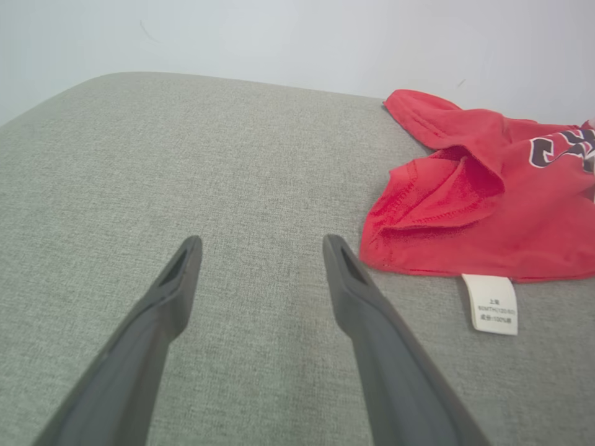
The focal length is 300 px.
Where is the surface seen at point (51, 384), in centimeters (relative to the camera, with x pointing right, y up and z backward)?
(-11.3, -7.5, -11.9)

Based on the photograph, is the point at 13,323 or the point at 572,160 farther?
the point at 572,160

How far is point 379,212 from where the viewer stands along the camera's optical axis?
19.6 centimetres

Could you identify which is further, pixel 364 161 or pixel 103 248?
pixel 364 161

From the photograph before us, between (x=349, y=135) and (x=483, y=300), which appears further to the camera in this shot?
(x=349, y=135)

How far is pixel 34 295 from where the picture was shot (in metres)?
0.14

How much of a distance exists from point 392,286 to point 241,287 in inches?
3.41

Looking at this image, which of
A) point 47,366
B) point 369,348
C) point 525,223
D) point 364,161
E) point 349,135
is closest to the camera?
point 369,348

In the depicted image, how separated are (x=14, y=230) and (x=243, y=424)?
0.598 ft

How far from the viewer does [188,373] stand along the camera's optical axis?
132 millimetres

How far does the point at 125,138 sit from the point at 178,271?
217 millimetres

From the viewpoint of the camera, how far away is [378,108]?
1.232ft

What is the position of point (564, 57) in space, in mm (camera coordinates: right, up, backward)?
(462, 287, -557)

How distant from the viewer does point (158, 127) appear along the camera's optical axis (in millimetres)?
271

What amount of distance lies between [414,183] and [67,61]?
0.73m

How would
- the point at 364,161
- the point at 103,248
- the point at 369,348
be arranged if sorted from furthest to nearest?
the point at 364,161 → the point at 103,248 → the point at 369,348

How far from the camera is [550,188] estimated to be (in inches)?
9.26

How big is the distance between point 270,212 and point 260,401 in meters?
0.12

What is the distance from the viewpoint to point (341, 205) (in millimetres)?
218

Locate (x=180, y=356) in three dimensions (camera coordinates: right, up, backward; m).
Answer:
(-0.056, -0.065, -0.136)

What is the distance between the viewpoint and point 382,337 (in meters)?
0.07

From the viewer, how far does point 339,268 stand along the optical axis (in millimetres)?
94

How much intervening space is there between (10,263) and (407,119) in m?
0.35
